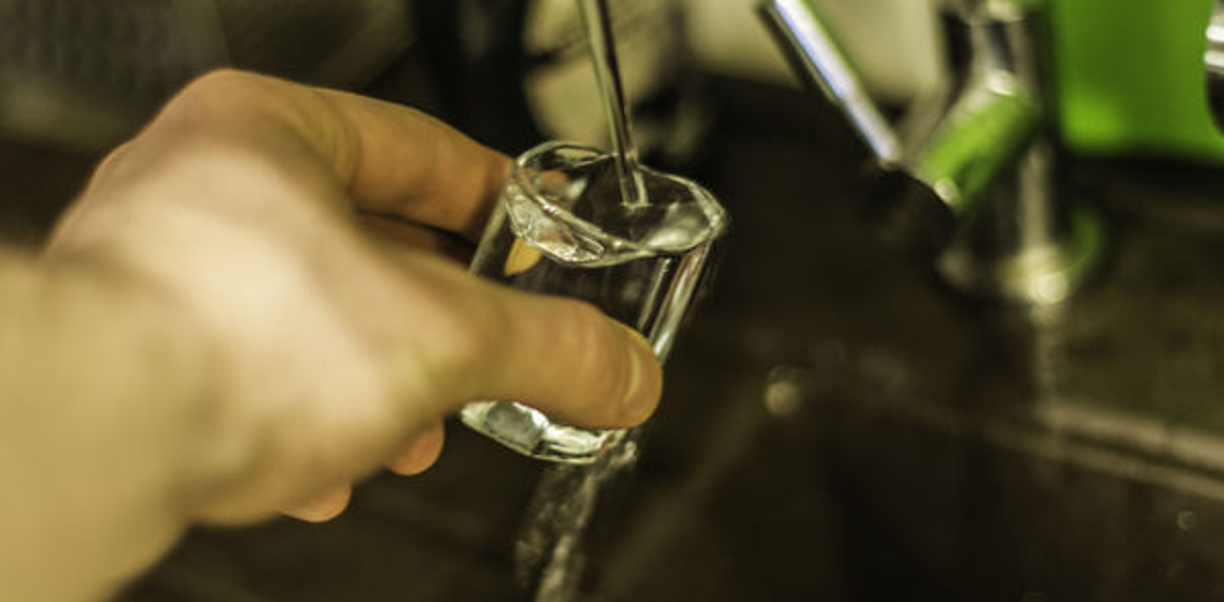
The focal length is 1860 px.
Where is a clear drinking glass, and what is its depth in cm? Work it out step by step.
Position in the image: (590, 266)
Opposite edges: (525, 449), (643, 168)
Size in the image = √((643 - 525)² + (449 - 168)²) = 305 px
Physical size ≈ 6.5 cm
Depth = focal length × physical size / size in the image = 1860 × 6.5 / 305 = 39.6 cm
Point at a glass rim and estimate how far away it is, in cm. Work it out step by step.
Position in the image: (594, 229)
Opposite edges: (511, 174), (725, 227)
Size in the image = √((725 - 511)² + (227 - 174)²) = 220 px
Physical size ≈ 4.7 cm
Depth = focal length × physical size / size in the image = 1860 × 4.7 / 220 = 39.7 cm
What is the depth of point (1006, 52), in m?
0.504
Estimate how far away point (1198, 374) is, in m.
0.524
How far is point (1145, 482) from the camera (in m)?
0.512
